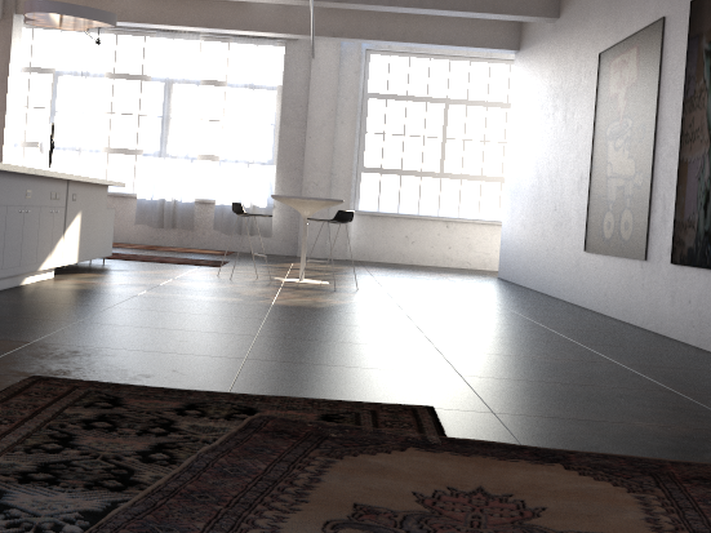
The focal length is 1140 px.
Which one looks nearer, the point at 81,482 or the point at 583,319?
the point at 81,482

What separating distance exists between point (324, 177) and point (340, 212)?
8203mm

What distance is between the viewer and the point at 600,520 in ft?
9.93

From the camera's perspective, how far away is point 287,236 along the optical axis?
66.0 feet

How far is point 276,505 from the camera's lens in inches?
114

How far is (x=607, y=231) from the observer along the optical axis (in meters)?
11.4

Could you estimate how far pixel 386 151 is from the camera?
66.9 ft

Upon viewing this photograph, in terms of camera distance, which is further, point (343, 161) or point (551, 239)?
point (343, 161)

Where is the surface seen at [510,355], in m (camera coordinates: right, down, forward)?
(0.94, 0.54, 7.02)

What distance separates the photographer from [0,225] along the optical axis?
8.34 meters

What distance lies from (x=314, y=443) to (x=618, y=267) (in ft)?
25.1

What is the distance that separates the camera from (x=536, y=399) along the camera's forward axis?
17.4 ft

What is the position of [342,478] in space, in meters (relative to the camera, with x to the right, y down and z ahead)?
(-0.04, 0.59, 3.24)

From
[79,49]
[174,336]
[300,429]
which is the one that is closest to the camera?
[300,429]

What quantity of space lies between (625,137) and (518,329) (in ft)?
9.89

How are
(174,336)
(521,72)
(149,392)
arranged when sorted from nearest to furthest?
(149,392), (174,336), (521,72)

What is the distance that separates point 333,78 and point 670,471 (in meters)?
16.6

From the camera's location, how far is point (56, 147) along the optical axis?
19829 millimetres

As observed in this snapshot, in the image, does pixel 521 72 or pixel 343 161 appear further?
pixel 343 161

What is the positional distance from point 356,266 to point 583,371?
448 inches

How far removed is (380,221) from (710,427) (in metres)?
15.5

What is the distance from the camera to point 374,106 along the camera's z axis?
20.3m

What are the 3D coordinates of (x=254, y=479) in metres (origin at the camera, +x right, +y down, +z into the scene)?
(-0.28, 0.59, 3.17)
